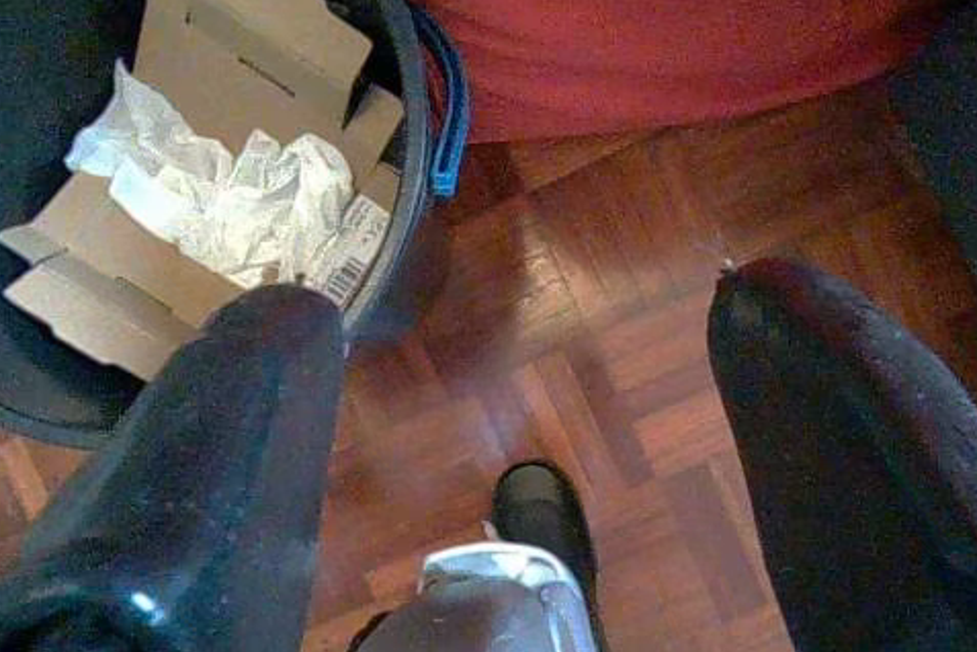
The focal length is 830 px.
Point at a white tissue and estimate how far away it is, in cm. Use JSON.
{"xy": [252, 216], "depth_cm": 51.6}
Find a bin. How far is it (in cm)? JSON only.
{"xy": [3, 15], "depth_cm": 44.2}
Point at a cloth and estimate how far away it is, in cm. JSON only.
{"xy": [590, 21], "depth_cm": 44.2}
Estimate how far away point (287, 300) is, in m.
0.085
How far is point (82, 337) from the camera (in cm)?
46.1
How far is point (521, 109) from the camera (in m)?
0.529
